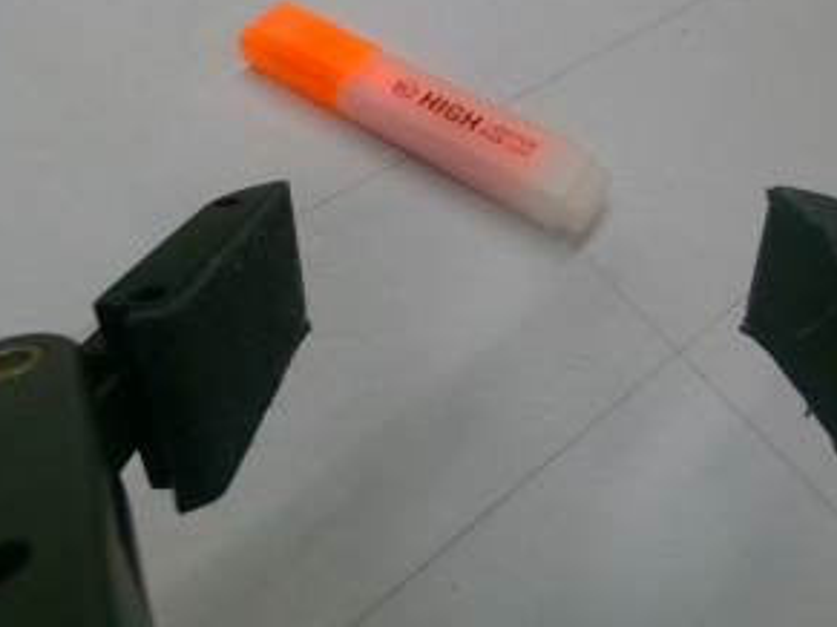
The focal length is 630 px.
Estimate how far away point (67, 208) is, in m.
0.168
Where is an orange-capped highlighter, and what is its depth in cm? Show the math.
Pixel: (493, 148)
Endpoints: (407, 147), (441, 81)
Span in the image = sqrt((441 - 407)**2 + (147 - 81)**2) = 74 px
Actual span ~ 2.2 cm
Depth = focal length * actual span / span in the image = 630 * 2.2 / 74 = 18.7 cm
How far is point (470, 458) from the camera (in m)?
0.143
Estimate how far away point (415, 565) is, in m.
0.131
